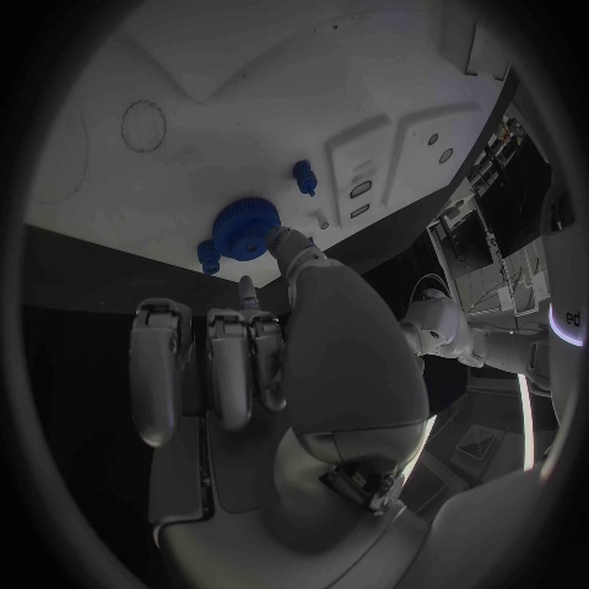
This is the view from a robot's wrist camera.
Find a can. Give the pixel, then the depth in centimeters.
=> can't see any can
Which sits closer to the camera, the gear at (246, 226) or the point at (395, 209), in this frame?
=> the gear at (246, 226)
Locate a small blue peg and estimate the distance from the camera (centimeters).
=> (303, 178), 10 cm
please estimate depth for the point at (177, 192)
Use centimeters. No need to be exact.
=> around 8 cm
